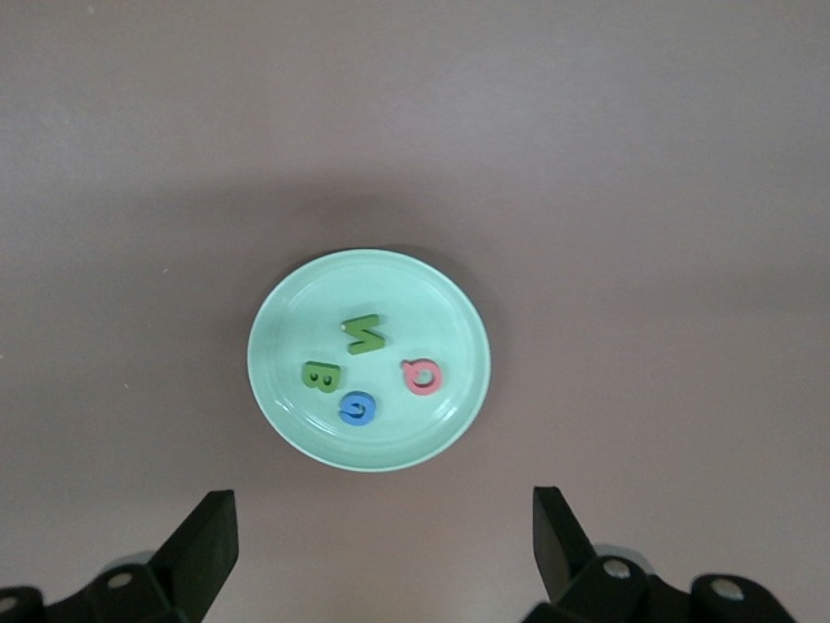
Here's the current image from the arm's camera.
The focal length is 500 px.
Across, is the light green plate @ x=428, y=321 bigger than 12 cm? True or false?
True.
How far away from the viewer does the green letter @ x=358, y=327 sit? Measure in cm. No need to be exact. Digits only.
42
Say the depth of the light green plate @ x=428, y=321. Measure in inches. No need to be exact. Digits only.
17
